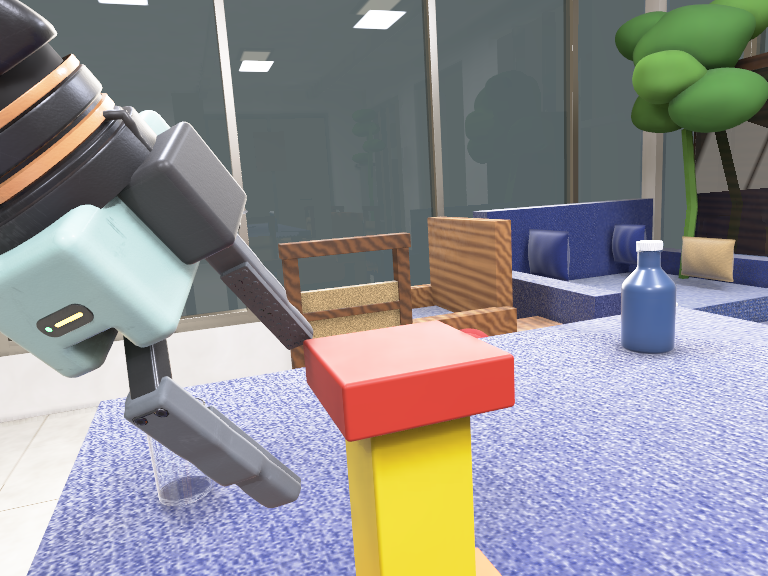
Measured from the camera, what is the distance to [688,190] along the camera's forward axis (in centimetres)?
315.1

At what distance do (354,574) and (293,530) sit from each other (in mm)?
101

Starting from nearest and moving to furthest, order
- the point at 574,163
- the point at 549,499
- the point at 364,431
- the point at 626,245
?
the point at 364,431
the point at 549,499
the point at 626,245
the point at 574,163

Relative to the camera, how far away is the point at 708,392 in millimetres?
877

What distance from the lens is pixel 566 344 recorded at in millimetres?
1181

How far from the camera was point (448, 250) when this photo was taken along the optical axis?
2719 mm

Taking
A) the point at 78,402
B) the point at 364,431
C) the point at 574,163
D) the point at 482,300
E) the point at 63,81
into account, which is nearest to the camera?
the point at 63,81

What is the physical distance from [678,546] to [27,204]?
59.3 centimetres

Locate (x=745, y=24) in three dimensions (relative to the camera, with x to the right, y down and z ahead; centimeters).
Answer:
(184.7, -134.7, 278.3)

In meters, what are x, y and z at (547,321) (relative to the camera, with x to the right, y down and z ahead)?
(0.761, 0.156, 2.534)

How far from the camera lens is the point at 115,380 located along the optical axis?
10.215 feet

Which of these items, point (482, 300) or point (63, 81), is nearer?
point (63, 81)

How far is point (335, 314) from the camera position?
1.888 m

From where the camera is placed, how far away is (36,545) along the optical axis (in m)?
1.837

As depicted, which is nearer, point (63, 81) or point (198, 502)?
point (63, 81)

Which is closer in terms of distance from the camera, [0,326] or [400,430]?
[0,326]

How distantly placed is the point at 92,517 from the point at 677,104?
3169 mm

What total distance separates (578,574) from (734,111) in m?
2.940

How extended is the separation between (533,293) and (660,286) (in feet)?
5.318

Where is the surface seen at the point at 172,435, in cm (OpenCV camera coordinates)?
(-7.3, 5.1, 18.7)

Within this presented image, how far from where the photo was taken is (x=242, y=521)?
60.4cm

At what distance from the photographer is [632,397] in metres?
0.876

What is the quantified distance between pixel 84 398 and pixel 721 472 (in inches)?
127.10
